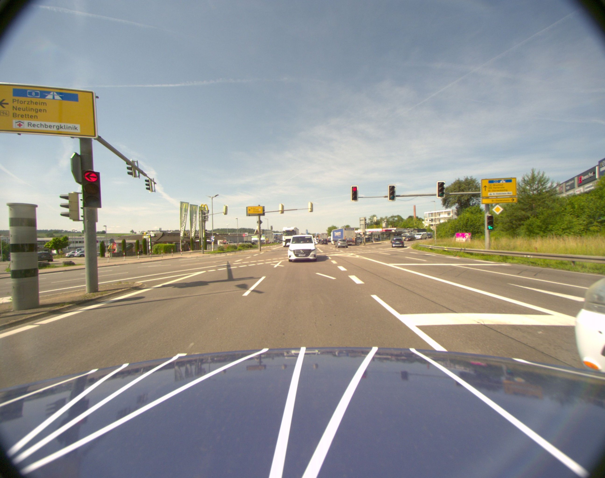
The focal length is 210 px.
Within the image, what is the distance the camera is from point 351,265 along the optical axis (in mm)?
12725

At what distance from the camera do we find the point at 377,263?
13893mm

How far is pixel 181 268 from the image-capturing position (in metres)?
14.7

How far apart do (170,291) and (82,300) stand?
224cm

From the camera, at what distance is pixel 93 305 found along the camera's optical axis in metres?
5.78

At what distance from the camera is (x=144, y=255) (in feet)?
114

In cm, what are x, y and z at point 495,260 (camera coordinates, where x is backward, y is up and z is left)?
(-1493, -132, -1349)

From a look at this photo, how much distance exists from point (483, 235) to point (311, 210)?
2725 centimetres

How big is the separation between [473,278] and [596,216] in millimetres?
27420

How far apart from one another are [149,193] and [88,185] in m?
9.28

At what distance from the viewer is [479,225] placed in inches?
1297

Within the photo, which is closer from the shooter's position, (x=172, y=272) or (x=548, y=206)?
(x=172, y=272)

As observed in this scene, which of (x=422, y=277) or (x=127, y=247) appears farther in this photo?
(x=127, y=247)

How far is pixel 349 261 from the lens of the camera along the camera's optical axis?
14.9 meters

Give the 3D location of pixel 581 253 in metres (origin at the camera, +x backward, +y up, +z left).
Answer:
(-12.54, -0.74, -16.39)

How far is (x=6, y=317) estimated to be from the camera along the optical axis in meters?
4.92

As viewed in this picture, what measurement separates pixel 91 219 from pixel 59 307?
265 centimetres

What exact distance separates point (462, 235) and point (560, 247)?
19.1 metres

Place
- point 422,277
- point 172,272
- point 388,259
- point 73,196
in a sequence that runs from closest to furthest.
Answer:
point 73,196
point 422,277
point 172,272
point 388,259

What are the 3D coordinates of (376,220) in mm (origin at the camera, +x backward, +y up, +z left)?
(-45724, 4474, -15752)

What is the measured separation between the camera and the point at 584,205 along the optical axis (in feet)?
77.7

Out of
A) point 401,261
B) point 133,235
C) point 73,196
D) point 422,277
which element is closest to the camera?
point 73,196

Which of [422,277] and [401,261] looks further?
[401,261]
